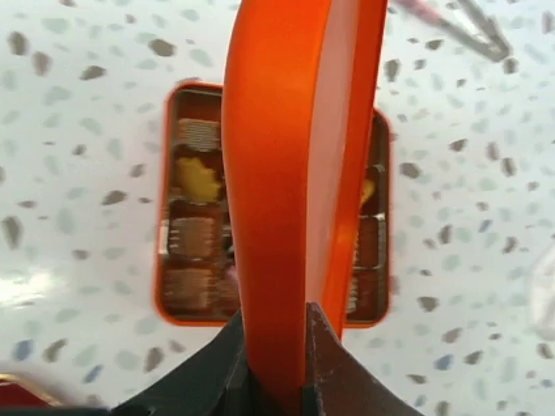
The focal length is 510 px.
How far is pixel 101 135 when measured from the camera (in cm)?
43.2

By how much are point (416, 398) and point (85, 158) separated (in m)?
0.35

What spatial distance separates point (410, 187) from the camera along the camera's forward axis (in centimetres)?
48.4

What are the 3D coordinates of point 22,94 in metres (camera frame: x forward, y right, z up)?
(0.425, -0.203, 0.090)

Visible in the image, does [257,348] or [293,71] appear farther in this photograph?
[257,348]

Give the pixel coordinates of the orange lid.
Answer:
(308,131)

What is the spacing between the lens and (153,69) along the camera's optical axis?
1.480 ft

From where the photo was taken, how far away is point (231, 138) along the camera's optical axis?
0.06 meters

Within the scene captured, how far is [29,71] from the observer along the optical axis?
0.43 m

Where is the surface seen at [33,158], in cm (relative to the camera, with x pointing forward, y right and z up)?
(41.8, -19.3, 3.8)

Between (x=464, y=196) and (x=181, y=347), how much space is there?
0.30 metres

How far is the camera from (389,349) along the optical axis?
452mm

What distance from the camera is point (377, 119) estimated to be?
1.410 ft

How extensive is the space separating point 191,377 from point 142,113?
38.4 cm

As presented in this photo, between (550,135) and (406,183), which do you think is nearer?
(406,183)

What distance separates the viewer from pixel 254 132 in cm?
6.3

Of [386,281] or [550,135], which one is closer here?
[386,281]

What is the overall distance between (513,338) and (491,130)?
8.32 inches
